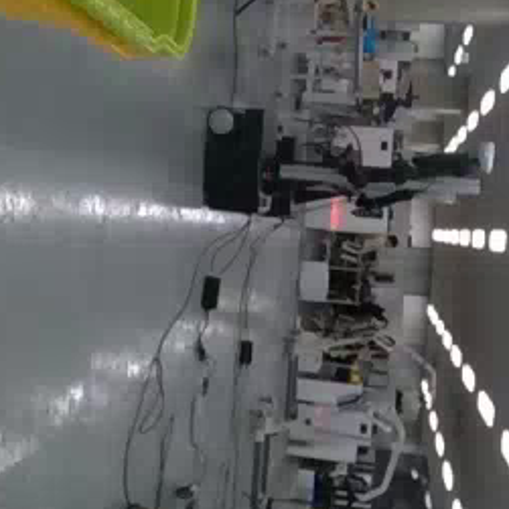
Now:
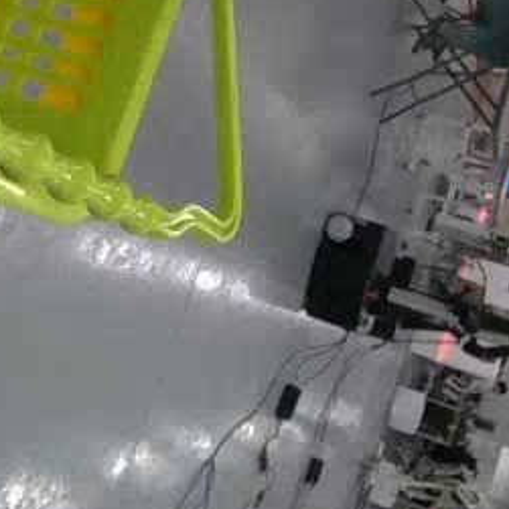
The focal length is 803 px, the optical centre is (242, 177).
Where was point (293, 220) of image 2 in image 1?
[179, 121]
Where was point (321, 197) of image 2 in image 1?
[197, 96]
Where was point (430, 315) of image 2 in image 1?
[320, 181]
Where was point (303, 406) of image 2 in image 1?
[224, 295]
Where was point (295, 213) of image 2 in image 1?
[179, 115]
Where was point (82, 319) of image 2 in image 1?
[17, 249]
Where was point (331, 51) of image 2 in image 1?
out of view
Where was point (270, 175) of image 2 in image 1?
[150, 83]
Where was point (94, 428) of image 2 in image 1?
[51, 348]
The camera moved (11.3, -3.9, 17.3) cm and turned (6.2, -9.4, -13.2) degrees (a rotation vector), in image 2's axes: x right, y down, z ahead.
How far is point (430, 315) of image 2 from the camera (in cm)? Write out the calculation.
Match in image 1: (320, 181)
Lens distortion: small
Corrected for the turn = (320, 181) rotated by (-6.2, 9.4, 13.2) degrees = (443, 303)
Shift in x = 443 - 430 = 13 px
Pixels from centre = 443 - 242 = 201 px
Depth = (focal length * move right - pixels from centre * move ahead) / shift = (803 * 11.3 - 201 * 17.3) / 13 = (9073.9 - 3477.3) / 13 = 5596.6 / 13 = 430.5 cm
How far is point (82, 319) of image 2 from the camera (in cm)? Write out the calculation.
Match in image 1: (17, 249)
Lens distortion: small
Corrected for the turn = (17, 249) rotated by (-6.2, 9.4, 13.2) degrees = (131, 296)
Shift in x = 131 - 82 = 49 px
Pixels from centre = 131 - 242 = -111 px
Depth = (focal length * move right - pixels from centre * move ahead) / shift = (803 * 11.3 - (-111) * 17.3) / 49 = (9073.9 - (-1920.3)) / 49 = 10994.2 / 49 = 224.4 cm
